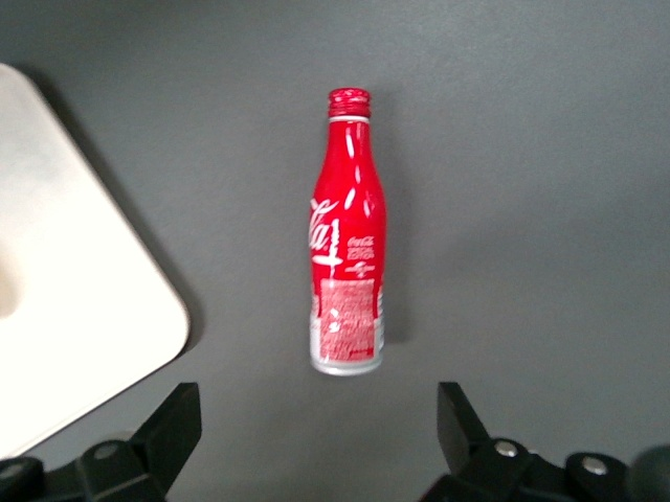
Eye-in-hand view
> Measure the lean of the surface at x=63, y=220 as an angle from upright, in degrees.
89
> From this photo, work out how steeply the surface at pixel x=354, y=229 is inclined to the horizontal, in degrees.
14
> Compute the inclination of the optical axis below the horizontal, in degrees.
80
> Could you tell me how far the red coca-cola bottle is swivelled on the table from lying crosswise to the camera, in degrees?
90
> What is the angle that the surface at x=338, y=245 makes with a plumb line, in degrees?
84
